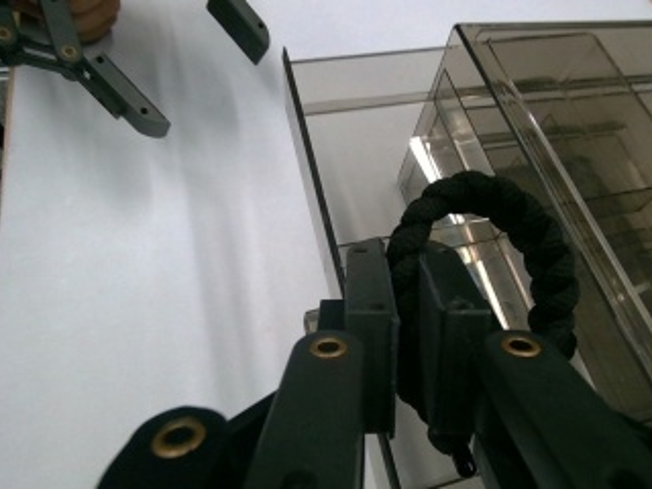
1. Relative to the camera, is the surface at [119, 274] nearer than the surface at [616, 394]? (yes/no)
no
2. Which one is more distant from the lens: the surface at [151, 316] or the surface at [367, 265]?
the surface at [151, 316]
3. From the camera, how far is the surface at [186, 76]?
Looks like 28.3 centimetres.
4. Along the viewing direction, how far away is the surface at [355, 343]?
Approximately 7.1 centimetres.
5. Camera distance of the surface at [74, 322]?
That's 20.8 centimetres.
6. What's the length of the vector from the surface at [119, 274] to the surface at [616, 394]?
Best guess: 20.9 centimetres.
